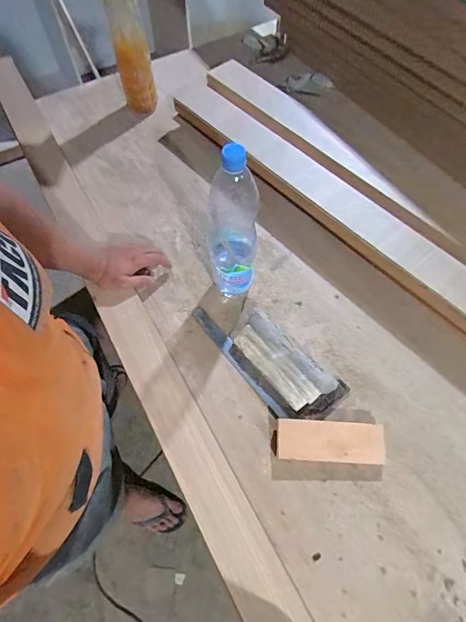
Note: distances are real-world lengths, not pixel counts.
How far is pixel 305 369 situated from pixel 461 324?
29.7 cm

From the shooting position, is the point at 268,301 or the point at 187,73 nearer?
the point at 268,301

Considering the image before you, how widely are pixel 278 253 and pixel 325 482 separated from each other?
1.501 ft

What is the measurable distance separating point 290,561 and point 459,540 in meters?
0.259

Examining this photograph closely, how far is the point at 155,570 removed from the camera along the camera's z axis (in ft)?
4.054

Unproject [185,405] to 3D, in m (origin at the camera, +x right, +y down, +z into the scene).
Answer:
(-0.079, 0.156, 0.622)

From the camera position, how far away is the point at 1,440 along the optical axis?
0.849ft

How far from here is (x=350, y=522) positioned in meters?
0.579

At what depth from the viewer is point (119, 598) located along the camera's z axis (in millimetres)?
1200

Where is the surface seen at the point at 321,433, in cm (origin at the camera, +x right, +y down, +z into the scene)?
(14.6, 20.1, 61.7)

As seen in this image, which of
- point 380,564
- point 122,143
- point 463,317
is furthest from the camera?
point 122,143

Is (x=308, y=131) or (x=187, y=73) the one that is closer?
(x=308, y=131)

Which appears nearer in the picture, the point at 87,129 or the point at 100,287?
the point at 100,287

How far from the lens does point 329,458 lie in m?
0.606

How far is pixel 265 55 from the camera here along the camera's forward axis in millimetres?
1233

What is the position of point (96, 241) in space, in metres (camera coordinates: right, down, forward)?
(-0.288, -0.147, 0.788)

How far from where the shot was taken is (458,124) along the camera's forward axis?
0.855m

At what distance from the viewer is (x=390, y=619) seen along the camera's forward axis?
1.719 feet

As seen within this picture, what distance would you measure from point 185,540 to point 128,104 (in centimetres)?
139.5

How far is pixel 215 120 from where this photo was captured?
1043mm

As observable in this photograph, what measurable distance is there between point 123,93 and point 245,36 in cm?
59.6

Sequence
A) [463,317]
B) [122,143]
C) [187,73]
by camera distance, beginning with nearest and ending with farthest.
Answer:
[463,317], [122,143], [187,73]

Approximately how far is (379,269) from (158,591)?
121.5 centimetres
